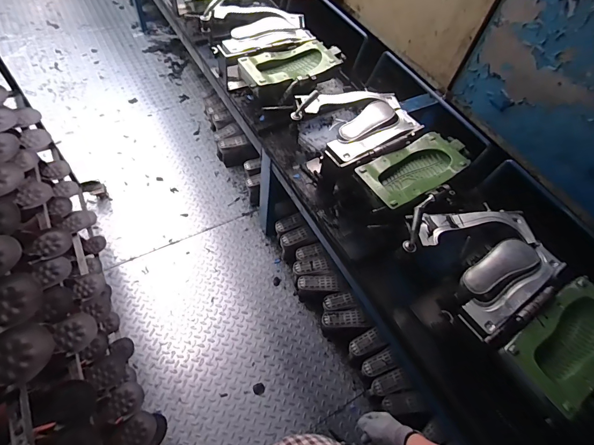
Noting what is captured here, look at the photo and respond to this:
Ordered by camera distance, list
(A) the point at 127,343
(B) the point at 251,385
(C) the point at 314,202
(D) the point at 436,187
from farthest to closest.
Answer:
(B) the point at 251,385, (A) the point at 127,343, (C) the point at 314,202, (D) the point at 436,187

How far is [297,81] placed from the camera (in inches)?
49.29

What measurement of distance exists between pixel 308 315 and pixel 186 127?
140.8 cm

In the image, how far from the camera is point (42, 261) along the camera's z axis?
91.9 centimetres

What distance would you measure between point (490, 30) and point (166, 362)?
2.001 meters

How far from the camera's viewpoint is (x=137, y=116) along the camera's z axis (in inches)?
88.41

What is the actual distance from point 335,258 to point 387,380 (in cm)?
56.7

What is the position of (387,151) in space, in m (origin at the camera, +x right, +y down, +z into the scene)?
(0.286, -0.223, 1.100)

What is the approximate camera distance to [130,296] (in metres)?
1.588

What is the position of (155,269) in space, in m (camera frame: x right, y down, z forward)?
(-0.678, 0.228, 1.692)

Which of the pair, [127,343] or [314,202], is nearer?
[314,202]

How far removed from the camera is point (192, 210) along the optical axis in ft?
6.183

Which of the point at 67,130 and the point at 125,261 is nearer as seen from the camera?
the point at 125,261

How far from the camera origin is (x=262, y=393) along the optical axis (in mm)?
1450

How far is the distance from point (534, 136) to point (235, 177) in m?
1.507

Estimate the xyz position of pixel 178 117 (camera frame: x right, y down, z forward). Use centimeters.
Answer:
(-76.7, -68.2, 227.5)

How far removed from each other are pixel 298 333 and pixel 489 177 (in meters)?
1.024

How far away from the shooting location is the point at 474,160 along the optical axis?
3.764 ft

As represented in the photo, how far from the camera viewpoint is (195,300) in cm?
162.4

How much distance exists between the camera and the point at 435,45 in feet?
5.746

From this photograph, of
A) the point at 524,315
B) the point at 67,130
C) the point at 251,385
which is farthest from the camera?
the point at 67,130

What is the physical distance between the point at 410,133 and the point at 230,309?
3.548 ft

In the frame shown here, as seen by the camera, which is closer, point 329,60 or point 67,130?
point 329,60
